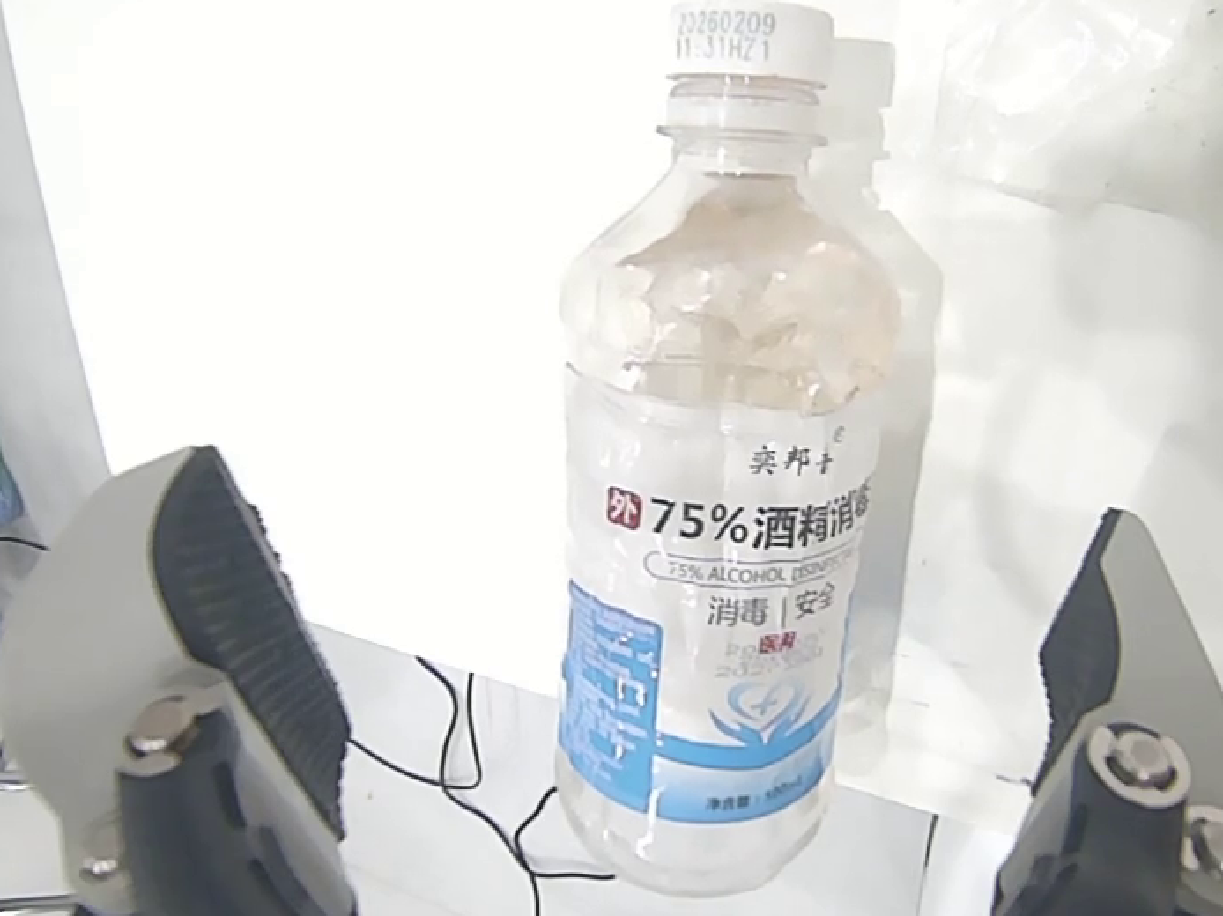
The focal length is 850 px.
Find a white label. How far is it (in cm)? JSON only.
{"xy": [711, 529], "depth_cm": 15.2}
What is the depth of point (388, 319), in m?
0.248
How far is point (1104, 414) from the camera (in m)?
0.173
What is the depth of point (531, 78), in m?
0.203
